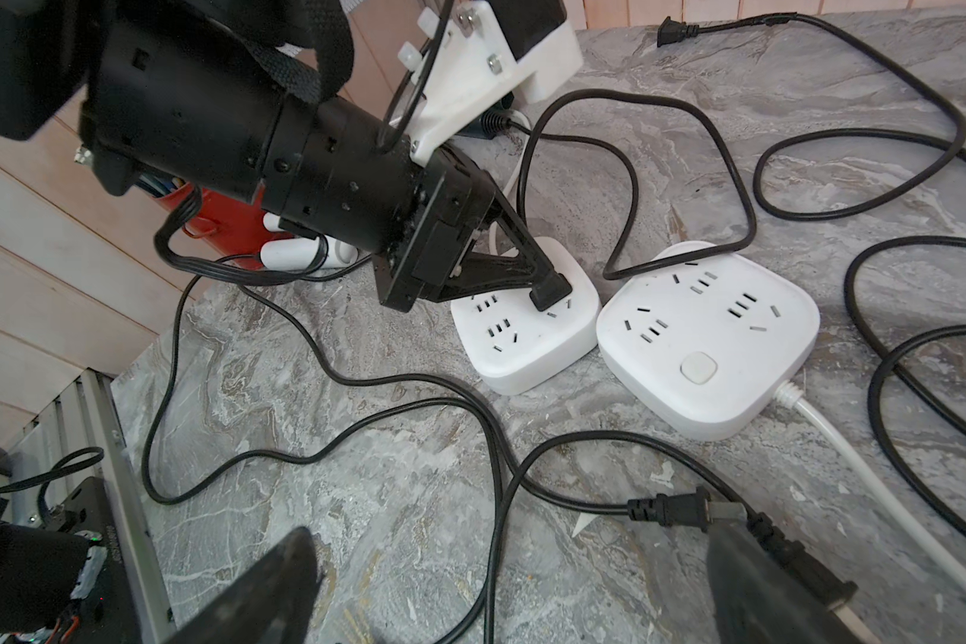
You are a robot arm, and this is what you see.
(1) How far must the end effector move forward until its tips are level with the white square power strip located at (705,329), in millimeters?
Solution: Roughly 138 mm
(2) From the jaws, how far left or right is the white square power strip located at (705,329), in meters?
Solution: Right: 0.106 m
